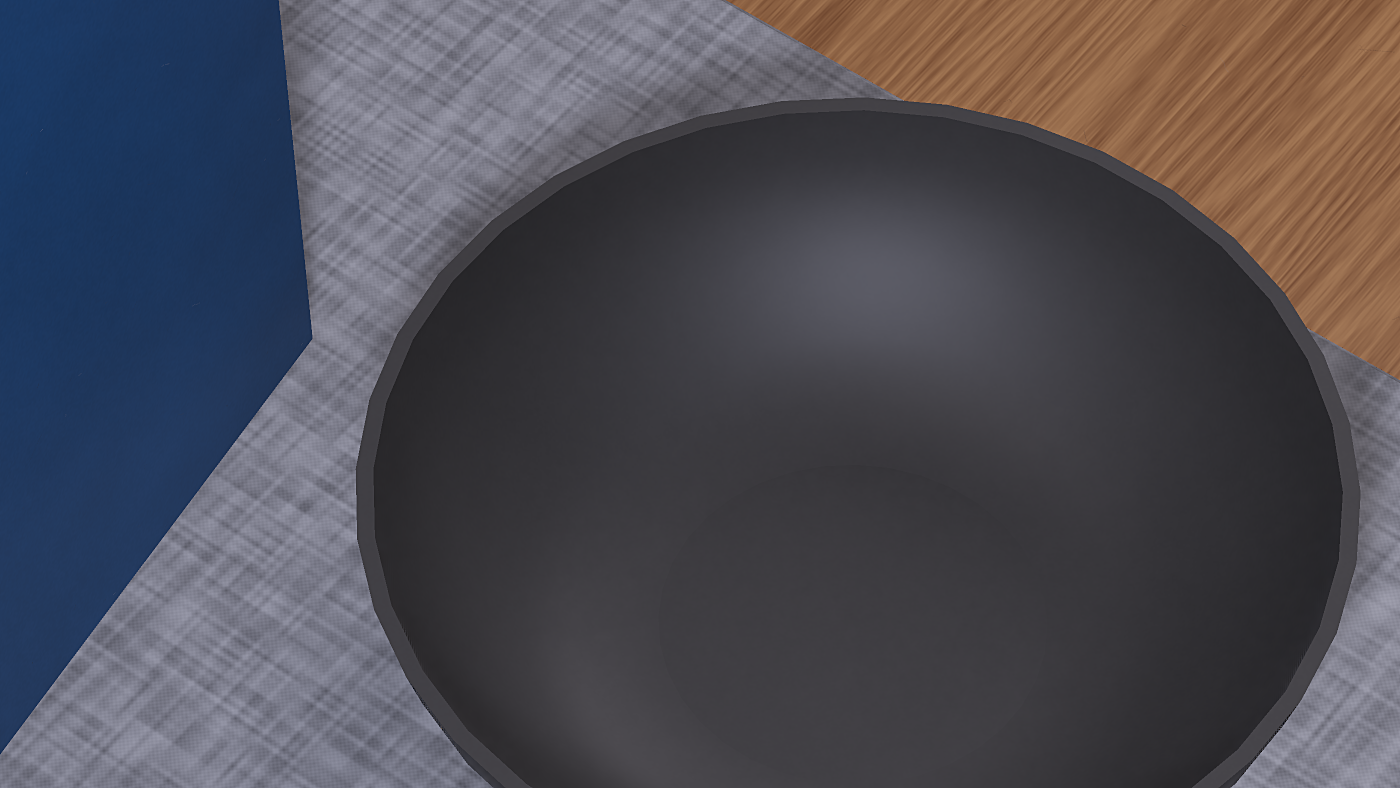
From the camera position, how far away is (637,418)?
0.97 m

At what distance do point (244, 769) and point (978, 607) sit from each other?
0.13 m

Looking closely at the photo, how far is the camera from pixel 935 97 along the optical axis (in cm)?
220.3

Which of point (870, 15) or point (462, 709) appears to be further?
point (870, 15)

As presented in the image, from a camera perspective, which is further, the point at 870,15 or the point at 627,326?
the point at 870,15

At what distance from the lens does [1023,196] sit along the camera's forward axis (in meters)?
0.97

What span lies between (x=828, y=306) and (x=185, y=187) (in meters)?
0.13

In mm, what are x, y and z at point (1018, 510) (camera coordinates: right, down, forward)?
(57, 21, 966)

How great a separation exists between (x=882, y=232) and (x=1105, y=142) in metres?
1.22

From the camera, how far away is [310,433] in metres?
0.98

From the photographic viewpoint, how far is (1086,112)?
7.209ft

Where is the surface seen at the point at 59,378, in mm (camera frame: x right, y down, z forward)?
(-106, -3, 901)

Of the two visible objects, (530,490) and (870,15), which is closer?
(530,490)

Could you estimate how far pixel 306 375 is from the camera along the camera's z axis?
991 mm

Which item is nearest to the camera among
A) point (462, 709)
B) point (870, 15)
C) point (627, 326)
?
point (462, 709)

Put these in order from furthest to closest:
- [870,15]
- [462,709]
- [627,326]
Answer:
[870,15]
[627,326]
[462,709]

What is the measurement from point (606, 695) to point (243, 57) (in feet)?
0.42

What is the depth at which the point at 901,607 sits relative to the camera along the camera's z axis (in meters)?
0.95

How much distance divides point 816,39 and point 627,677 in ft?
4.24

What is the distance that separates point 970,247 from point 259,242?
0.13 metres

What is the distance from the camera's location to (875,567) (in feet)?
3.15

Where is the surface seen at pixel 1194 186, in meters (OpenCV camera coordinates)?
(0.198, -0.083, 2.174)

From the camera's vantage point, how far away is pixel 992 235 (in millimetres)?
976
